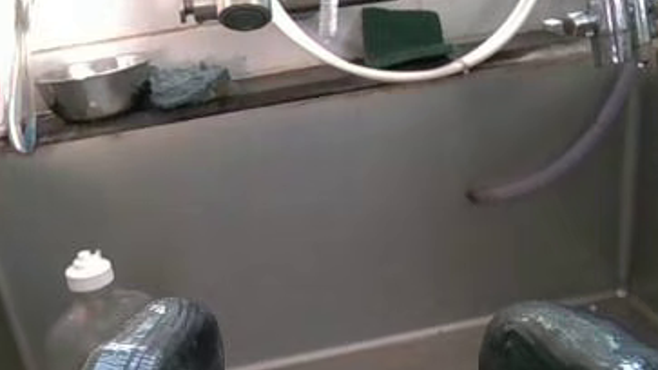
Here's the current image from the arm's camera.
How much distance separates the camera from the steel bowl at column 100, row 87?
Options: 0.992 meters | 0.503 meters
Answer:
0.503 meters
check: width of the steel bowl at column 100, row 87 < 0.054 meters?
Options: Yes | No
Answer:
No
